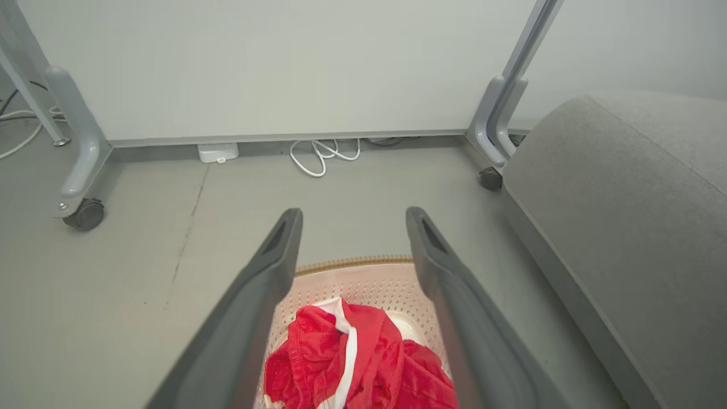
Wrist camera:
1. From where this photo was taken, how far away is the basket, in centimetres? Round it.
approximately 41 centimetres
